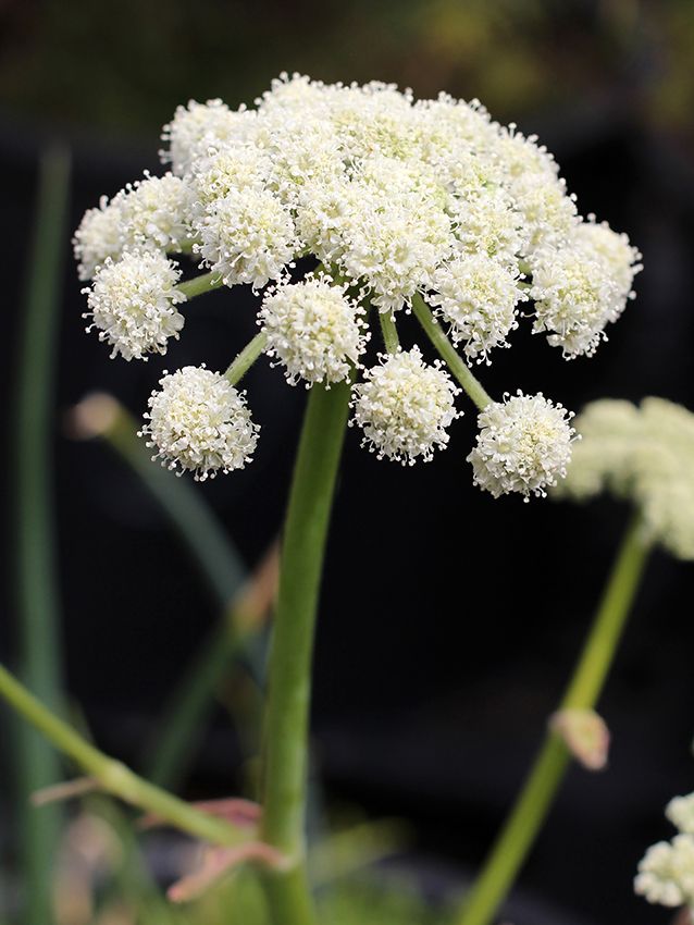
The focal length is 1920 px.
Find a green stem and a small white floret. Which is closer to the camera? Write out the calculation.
Green stem: pixel (297, 648), depth ≈ 24.8 cm
Small white floret: pixel (405, 407), depth ≈ 21.9 cm
Comparison: 21.9 < 24.8
Closer to the camera: small white floret
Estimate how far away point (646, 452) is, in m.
0.293
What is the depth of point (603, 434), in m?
0.303
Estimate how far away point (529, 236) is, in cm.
23.6
